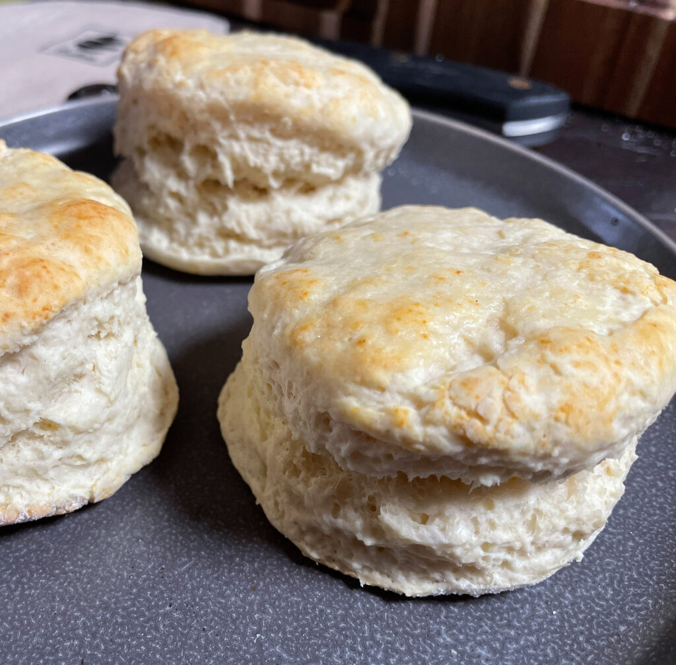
Question: Estimate the true distance between pixel (x=284, y=500) and the golden brown biscuit top located at (x=269, y=82). Use a full sentence.
Answer: The distance separating pixel (x=284, y=500) and the golden brown biscuit top located at (x=269, y=82) is roughly 8.9 cm.

Question: State how much farther from the camera the printed label located at (x=91, y=47) is than the buttermilk biscuit located at (x=247, y=145). Use a full sentence.
Answer: The printed label located at (x=91, y=47) is more remote from the camera than the buttermilk biscuit located at (x=247, y=145) by 12.3 cm.

Question: Estimate the camera's range to the golden brown biscuit top located at (x=269, y=82). Use a full sentence.
Answer: In this image, the depth of the golden brown biscuit top located at (x=269, y=82) is roughly 21.2 cm.

